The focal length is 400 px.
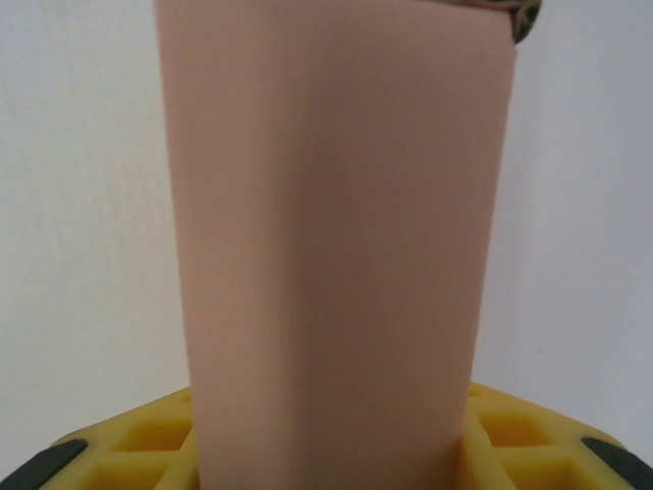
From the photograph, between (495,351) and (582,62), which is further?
(495,351)

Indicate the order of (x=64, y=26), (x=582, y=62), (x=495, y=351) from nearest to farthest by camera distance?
(x=64, y=26) → (x=582, y=62) → (x=495, y=351)

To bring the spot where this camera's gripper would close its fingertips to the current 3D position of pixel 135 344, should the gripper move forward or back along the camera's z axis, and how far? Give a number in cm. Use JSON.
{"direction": "forward", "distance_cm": 4.9}

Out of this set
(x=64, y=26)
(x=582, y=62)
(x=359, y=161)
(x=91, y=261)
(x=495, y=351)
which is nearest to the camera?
(x=359, y=161)

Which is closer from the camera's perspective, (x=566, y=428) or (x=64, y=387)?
(x=566, y=428)

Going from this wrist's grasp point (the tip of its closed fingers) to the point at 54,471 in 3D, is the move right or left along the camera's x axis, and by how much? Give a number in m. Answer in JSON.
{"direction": "left", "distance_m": 0.040}

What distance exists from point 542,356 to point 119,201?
0.235m

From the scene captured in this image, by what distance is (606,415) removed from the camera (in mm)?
285

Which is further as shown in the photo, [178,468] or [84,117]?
[84,117]

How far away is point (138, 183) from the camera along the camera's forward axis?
0.418 ft

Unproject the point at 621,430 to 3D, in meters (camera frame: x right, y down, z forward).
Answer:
(0.222, 0.141, 0.299)

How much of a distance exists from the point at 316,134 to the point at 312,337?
2.6cm

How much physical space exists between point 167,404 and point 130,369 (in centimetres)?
8.1

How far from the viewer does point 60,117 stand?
115mm

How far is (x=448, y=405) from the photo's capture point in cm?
6.2

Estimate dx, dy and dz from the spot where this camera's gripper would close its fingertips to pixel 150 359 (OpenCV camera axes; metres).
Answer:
(-0.067, 0.007, 0.052)

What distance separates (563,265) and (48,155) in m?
0.237

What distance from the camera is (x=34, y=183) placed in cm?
11.7

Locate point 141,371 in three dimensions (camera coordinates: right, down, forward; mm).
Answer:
(-69, 47, 146)

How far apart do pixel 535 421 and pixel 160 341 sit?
124 millimetres

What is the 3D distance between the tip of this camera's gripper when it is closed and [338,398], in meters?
0.040

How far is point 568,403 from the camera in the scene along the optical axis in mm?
261

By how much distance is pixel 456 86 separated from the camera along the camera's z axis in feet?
0.160

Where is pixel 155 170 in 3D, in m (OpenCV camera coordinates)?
(-0.056, -0.024, 0.128)

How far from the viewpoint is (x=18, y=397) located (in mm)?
133

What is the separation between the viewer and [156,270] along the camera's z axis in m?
0.137

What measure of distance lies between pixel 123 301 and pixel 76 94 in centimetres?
6.7
